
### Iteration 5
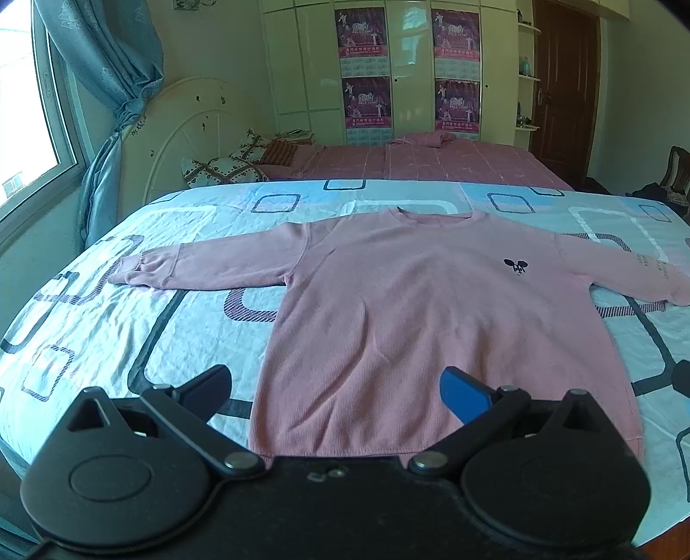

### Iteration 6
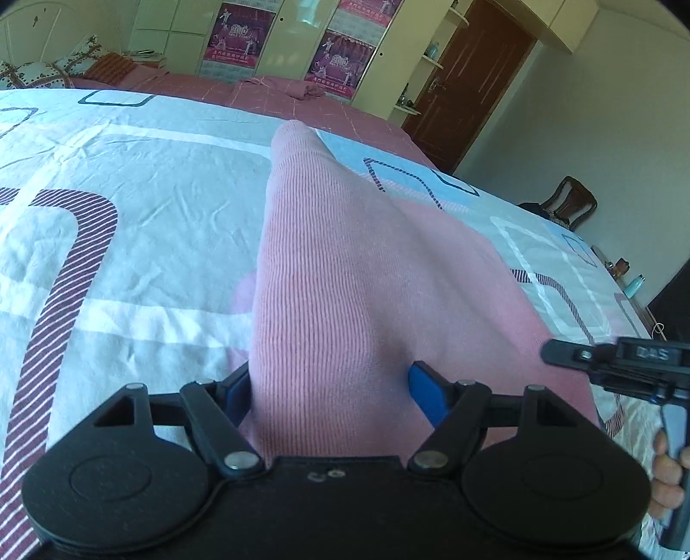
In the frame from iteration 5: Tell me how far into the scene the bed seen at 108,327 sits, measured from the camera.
0.44 m
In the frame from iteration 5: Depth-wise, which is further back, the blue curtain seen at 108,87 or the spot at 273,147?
the spot at 273,147
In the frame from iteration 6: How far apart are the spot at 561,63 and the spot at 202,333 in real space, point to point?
3.64 m
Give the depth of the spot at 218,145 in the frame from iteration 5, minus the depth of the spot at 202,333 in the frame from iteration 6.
1.45 m
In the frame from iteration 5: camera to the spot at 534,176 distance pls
1.38 m
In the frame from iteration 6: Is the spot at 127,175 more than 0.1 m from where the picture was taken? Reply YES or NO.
YES
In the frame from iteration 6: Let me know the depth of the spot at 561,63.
1.92 m
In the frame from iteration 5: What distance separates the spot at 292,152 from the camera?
1.98 m
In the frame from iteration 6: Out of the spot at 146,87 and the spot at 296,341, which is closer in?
the spot at 296,341
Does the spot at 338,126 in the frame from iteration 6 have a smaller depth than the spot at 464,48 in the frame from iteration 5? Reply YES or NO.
YES
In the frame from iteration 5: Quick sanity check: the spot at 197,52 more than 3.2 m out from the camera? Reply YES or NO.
NO
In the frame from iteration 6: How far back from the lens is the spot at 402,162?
0.49 m
